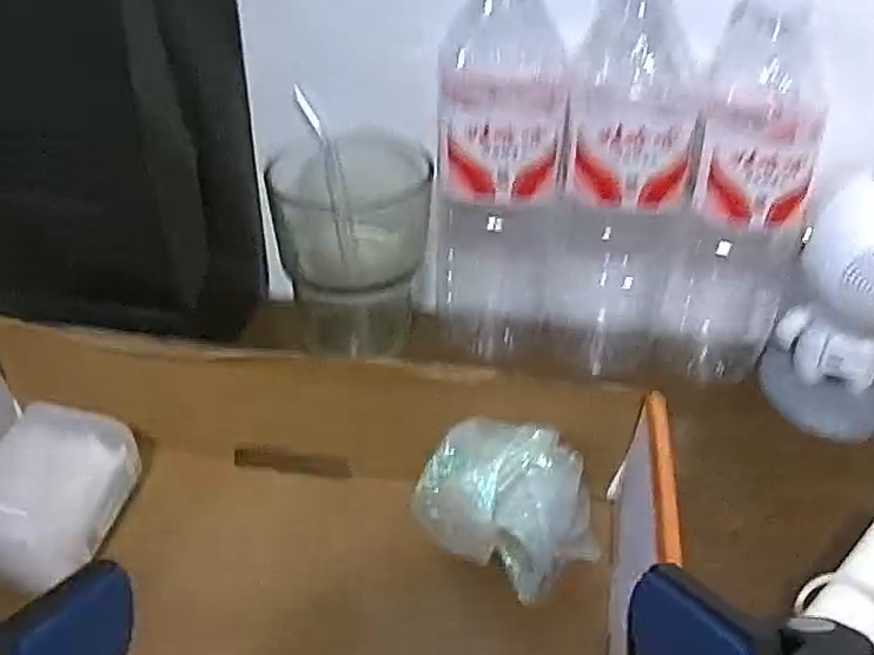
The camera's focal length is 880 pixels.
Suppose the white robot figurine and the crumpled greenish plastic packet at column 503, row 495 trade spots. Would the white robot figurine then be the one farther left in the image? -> yes
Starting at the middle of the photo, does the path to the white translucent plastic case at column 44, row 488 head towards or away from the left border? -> towards
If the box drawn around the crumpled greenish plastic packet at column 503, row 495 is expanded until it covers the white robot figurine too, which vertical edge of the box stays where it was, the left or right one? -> left
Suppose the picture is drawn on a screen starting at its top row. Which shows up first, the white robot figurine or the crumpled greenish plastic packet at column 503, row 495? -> the white robot figurine
